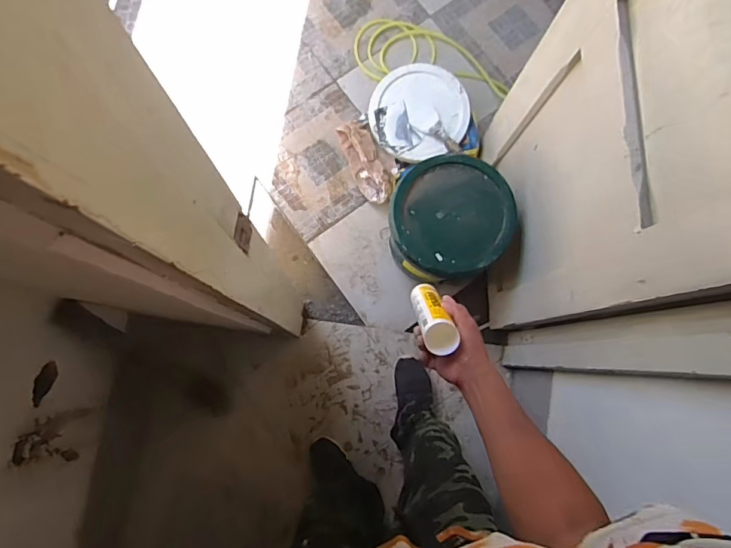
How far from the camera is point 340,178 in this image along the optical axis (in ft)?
5.738

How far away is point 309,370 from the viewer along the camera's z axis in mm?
1555

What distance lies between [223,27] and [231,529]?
1.881m

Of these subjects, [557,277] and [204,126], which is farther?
[204,126]

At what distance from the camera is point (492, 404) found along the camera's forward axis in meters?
0.645

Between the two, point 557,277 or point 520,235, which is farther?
point 520,235

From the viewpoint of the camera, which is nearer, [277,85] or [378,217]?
[378,217]

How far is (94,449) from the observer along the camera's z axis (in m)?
1.156

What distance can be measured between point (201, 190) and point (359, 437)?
1.317m

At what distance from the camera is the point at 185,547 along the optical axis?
1.387 metres

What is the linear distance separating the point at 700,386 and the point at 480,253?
0.668 m

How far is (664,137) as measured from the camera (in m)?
0.772

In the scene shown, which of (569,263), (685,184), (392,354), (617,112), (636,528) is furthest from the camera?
(392,354)

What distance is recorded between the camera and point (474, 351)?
27.66 inches

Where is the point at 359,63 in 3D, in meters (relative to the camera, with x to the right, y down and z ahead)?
(-0.029, -0.816, 1.851)

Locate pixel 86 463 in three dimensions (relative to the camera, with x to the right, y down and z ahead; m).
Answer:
(-0.705, 0.479, 1.132)

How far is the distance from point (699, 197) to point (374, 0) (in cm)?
168.5

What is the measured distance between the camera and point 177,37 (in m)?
1.862

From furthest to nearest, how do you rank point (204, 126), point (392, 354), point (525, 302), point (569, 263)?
point (204, 126) → point (392, 354) → point (525, 302) → point (569, 263)

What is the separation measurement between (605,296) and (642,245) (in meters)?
0.135

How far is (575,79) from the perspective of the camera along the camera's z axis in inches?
40.31

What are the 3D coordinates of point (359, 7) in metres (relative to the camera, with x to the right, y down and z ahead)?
(-0.030, -1.087, 1.956)

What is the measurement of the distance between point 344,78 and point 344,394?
1181mm
